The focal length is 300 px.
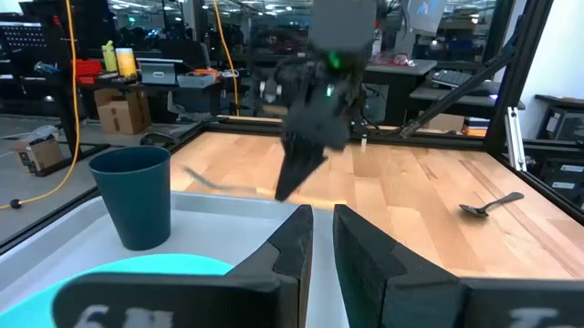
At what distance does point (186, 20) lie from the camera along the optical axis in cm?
362.1

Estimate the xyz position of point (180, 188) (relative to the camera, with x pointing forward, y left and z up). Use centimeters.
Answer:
(51.9, 20.1, -3.7)

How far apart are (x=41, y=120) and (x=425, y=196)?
4.66 m

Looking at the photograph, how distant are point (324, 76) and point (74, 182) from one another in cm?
281.9

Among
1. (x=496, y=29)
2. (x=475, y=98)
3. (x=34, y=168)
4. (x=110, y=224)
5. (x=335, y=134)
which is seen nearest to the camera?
(x=335, y=134)

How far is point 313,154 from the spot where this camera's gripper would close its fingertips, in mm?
236

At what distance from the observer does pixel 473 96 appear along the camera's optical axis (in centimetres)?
104.9

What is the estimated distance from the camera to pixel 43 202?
2128 mm

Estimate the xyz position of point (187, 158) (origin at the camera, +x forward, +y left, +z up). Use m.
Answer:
(0.645, 0.234, 0.018)

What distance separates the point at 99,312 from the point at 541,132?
3970mm

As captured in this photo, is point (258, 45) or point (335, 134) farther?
point (258, 45)

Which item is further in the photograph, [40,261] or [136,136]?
[136,136]

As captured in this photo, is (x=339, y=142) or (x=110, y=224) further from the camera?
(x=110, y=224)

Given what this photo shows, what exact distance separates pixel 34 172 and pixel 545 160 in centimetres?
345.2

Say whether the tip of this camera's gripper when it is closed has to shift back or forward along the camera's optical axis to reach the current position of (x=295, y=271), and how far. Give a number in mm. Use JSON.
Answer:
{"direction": "back", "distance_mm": 50}

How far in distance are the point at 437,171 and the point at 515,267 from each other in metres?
0.29

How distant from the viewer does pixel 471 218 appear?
1.483ft

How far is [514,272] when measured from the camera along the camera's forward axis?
1.124ft

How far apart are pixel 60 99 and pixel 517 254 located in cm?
312.2

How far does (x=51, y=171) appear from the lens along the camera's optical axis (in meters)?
2.62

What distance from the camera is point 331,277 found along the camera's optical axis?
327 mm

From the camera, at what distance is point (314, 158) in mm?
347

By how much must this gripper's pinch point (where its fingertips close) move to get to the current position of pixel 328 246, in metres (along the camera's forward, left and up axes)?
(0.266, -0.032, -0.082)

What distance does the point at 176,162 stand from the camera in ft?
2.06

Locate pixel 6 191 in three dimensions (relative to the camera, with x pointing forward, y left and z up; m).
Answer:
(2.264, 2.228, -0.190)

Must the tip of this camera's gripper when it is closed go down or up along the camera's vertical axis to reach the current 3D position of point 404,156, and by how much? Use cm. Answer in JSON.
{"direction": "up", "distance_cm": 4.5}

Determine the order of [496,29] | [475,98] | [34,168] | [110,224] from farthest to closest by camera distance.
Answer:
[496,29] > [34,168] > [475,98] > [110,224]
